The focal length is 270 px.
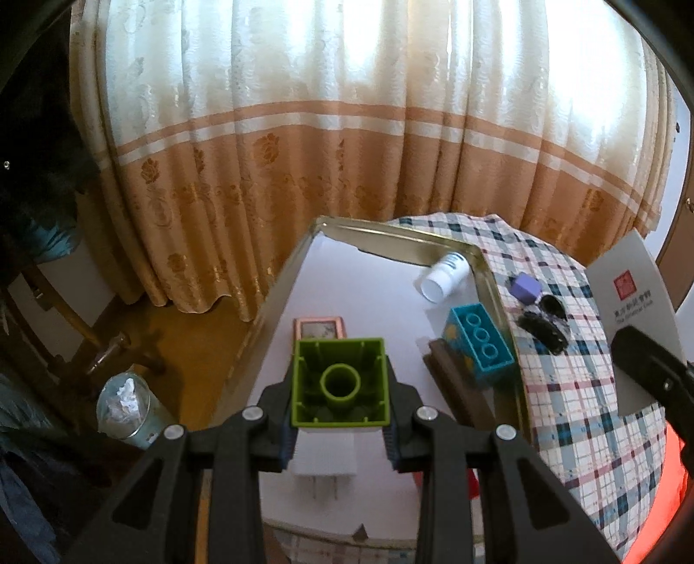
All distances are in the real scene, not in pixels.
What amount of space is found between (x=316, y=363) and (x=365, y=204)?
0.61 meters

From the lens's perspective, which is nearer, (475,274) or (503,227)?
(475,274)

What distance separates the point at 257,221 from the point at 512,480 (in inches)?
27.80

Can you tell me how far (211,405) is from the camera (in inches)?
29.43

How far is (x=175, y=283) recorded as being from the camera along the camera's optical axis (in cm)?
87.4

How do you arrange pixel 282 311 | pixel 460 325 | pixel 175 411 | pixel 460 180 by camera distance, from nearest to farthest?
pixel 460 325, pixel 282 311, pixel 460 180, pixel 175 411

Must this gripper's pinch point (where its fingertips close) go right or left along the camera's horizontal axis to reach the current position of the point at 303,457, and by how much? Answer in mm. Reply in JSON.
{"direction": "left", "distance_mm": 21}

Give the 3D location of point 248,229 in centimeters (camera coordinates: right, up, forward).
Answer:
(-25.4, 18.9, 69.5)

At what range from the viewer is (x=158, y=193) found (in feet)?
2.09

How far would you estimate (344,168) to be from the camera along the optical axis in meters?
0.57

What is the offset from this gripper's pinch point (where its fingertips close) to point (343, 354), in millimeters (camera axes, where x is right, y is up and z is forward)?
(2, 14, -36)

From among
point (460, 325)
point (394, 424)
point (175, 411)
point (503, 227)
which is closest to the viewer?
point (394, 424)

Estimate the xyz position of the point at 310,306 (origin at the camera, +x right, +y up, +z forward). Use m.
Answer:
(-0.027, -0.009, 0.248)

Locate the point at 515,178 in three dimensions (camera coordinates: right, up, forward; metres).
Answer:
(0.398, 0.266, 0.458)

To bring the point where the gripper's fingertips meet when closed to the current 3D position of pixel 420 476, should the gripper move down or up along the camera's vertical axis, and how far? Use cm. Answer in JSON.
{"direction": "down", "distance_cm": 7.7}

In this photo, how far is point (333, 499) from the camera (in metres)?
0.13

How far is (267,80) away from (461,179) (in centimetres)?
49.7

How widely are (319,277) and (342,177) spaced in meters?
0.39

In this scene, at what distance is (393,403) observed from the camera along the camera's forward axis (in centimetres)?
8.4

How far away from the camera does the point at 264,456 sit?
65 mm

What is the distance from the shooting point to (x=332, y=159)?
518 mm

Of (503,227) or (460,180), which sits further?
(460,180)

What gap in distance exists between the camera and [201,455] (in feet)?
0.20

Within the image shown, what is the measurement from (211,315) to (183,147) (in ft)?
2.17

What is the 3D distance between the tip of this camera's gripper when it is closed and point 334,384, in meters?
0.04

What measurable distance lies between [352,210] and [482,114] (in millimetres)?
407
